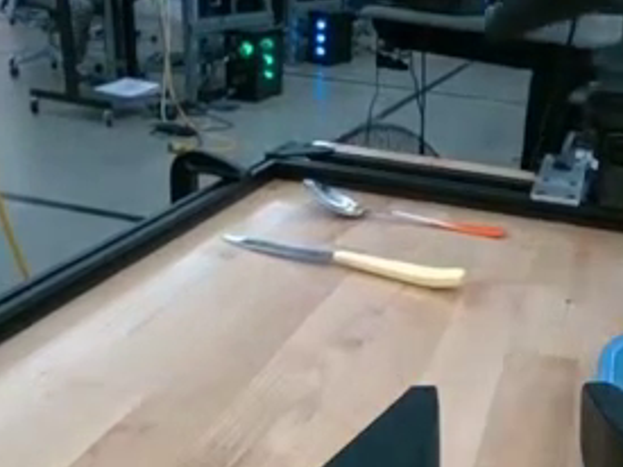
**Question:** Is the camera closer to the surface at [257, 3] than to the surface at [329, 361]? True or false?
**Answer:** false

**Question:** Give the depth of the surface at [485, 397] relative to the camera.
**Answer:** 0.43 m

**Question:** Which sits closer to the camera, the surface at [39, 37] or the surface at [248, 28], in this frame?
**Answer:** the surface at [248, 28]

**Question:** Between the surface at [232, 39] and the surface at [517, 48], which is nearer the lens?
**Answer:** the surface at [517, 48]

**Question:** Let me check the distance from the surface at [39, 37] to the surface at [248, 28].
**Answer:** 1.52 m

